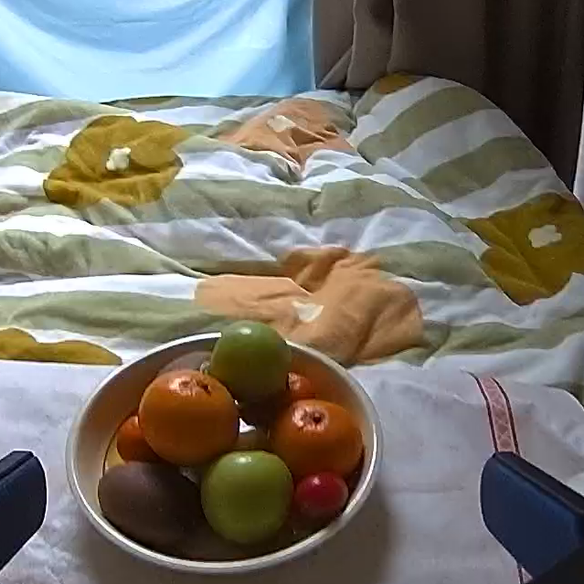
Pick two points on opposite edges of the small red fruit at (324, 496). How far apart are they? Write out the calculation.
Physical size ≈ 3.1 cm
Edges: (294, 504), (348, 491)
Size in the image = √((348 − 294)² + (504 − 491)²) = 56 px
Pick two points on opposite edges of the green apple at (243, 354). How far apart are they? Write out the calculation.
Physical size ≈ 5.4 cm
Edges: (221, 332), (282, 391)
Size in the image = √((282 − 221)² + (391 − 332)²) = 85 px
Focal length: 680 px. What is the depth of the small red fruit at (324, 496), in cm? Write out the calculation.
Depth = focal length × physical size / size in the image = 680 × 3.1 / 56 = 37.6 cm
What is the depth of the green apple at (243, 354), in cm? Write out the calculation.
Depth = focal length × physical size / size in the image = 680 × 5.4 / 85 = 43.2 cm
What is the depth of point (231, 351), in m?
0.428
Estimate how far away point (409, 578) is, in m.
0.368
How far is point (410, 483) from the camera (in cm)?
42.5
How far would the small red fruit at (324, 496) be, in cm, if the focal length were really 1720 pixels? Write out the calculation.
Depth = focal length × physical size / size in the image = 1720 × 3.1 / 56 = 95.2 cm
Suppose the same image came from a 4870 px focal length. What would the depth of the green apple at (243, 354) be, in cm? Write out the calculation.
Depth = focal length × physical size / size in the image = 4870 × 5.4 / 85 = 309.4 cm
